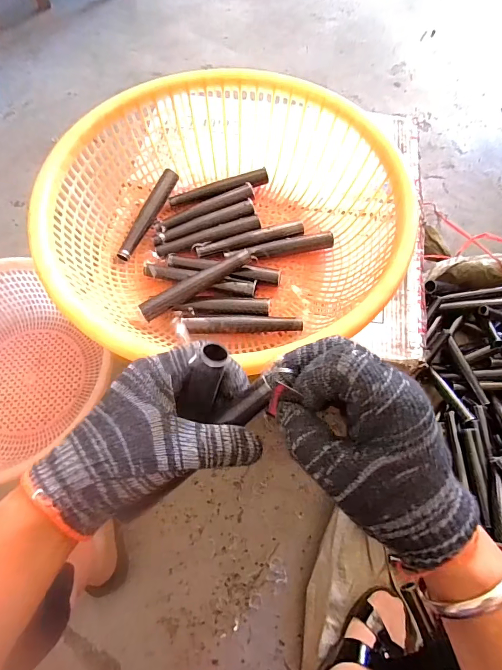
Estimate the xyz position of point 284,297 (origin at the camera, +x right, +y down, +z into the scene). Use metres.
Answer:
(0.045, -0.050, 0.491)

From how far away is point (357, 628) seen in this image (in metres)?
0.560

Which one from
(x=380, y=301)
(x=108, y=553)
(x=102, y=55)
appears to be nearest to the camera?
(x=380, y=301)

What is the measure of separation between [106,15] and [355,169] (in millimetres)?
1272

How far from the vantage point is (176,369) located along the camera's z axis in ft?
0.756

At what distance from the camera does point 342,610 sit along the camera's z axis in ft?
1.949

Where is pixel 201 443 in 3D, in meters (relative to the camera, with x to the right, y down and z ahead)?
(-0.029, 0.063, 0.217)

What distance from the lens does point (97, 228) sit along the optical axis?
481mm

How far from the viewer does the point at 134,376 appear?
0.224 metres

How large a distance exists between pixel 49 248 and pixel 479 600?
17.34 inches

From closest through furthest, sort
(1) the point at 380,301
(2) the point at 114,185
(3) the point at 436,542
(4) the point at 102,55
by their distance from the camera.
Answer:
(3) the point at 436,542
(1) the point at 380,301
(2) the point at 114,185
(4) the point at 102,55

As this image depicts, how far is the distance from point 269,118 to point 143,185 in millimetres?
198

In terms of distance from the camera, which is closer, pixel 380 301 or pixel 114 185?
pixel 380 301

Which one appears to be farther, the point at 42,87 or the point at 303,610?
the point at 42,87

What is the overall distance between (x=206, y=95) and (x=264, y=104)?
7.8 cm

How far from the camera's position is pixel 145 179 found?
1.742 feet

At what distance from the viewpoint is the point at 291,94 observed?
48.2cm

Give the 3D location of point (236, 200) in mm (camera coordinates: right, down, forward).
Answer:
(-21, -191, 527)

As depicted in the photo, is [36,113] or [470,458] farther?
[36,113]

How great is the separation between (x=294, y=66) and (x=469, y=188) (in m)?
0.622

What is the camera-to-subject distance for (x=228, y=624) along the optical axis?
0.594 meters

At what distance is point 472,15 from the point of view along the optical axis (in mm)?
1189

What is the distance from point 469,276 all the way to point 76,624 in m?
0.940
